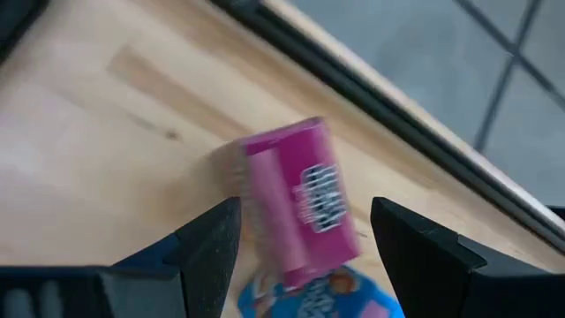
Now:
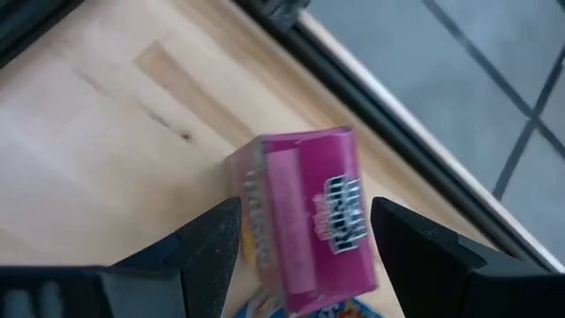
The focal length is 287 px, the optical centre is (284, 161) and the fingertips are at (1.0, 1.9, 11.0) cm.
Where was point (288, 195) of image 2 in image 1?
[272, 190]
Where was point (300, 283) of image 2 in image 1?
[292, 262]
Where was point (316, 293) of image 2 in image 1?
[307, 268]
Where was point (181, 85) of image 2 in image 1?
[159, 86]
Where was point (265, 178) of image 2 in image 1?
[250, 177]
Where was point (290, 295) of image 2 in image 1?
[285, 272]
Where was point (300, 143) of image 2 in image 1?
[277, 142]
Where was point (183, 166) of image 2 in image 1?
[174, 165]
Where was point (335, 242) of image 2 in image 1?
[317, 223]
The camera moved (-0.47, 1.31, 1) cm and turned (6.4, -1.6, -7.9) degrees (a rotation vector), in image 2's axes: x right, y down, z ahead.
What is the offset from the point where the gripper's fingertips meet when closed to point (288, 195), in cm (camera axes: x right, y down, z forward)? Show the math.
Same point in image 1: (272, 190)
Lens distortion: small
Without the rotation = (272, 190) rotated by (-6.4, 1.6, 7.9) degrees = (274, 221)
Parallax in y = 221 - 195 = 26 px
Pixels from centre = 221 - 161 = 60 px
Depth = (focal length · move down - pixels from centre · move ahead) / parallax = (287 · 1.31 - 60 · 1) / 26 = (375.97 - 60) / 26 = 315.97 / 26 = 12.2 cm
Right of the camera = (x - centre x) · depth / focal length = (288 - 284) · 12.2 / 287 = 0.2 cm
Down from the camera = (y - centre y) · depth / focal length = (195 - 161) · 12.2 / 287 = 1.4 cm
Offset = (right, down, depth) - fingertips = (0.2, 1.4, 12.2) - (1.0, 1.9, 11.0) = (-0.8, -0.5, 1.2) cm
Between the fingers? maybe
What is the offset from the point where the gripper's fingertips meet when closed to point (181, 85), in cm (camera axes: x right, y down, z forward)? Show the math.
Same point in image 1: (159, 86)
Lens distortion: small
Without the rotation = (159, 86) rotated by (-6.4, 1.6, 7.9) degrees = (180, 105)
Parallax in y = 105 - 85 = 20 px
Pixels from centre = 105 - 161 = -56 px
Depth = (focal length · move down - pixels from centre · move ahead) / parallax = (287 · 1.31 - (-56) · 1) / 20 = (375.97 - (-56)) / 20 = 431.97 / 20 = 21.6 cm
Right of the camera = (x - centre x) · depth / focal length = (181 - 284) · 21.6 / 287 = -7.8 cm
Down from the camera = (y - centre y) · depth / focal length = (85 - 161) · 21.6 / 287 = -5.7 cm
Offset = (right, down, depth) - fingertips = (-7.8, -5.7, 21.6) - (1.0, 1.9, 11.0) = (-8.8, -7.6, 10.6) cm
Between the fingers? no
